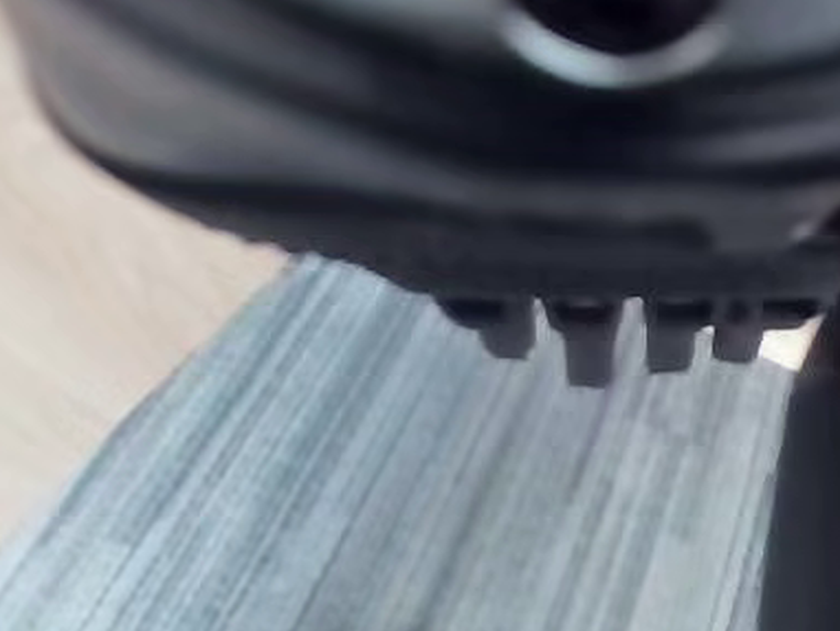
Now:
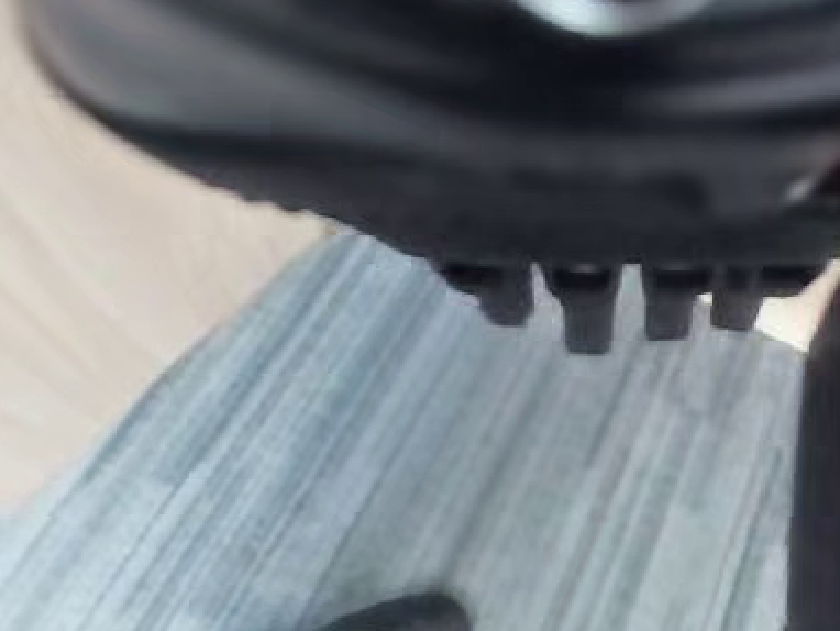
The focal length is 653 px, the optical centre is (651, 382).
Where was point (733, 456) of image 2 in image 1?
[722, 482]
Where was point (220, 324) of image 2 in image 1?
[177, 373]
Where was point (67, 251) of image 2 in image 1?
out of view
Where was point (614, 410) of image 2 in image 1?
[595, 440]
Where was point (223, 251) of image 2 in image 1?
[168, 299]
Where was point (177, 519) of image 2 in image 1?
[135, 581]
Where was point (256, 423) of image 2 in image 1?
[216, 474]
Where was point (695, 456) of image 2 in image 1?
[683, 484]
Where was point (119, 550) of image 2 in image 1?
[76, 616]
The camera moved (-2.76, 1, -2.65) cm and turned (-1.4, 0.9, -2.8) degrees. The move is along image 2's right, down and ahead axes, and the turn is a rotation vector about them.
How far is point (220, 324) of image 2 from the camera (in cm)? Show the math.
Same point in image 1: (177, 373)
Lens distortion: small
With the camera's turn undone = (177, 373) rotated by (1.4, -0.9, 2.8) degrees = (162, 333)
Parallax in x = 162 - 220 = -58 px
Pixels from centre = 162 - 651 = -489 px
Depth = (focal length × move right - pixels from centre × move ahead) / parallax = (653 × (-2.76) - (-489) × (-2.65)) / (-58) = (-1802.28 - 1295.85) / (-58) = -3098.13 / (-58) = 53.4 cm
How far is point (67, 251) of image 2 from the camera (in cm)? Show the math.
Same point in image 1: out of view, so can't triangulate
Depth by eye ≈ 34.3 cm
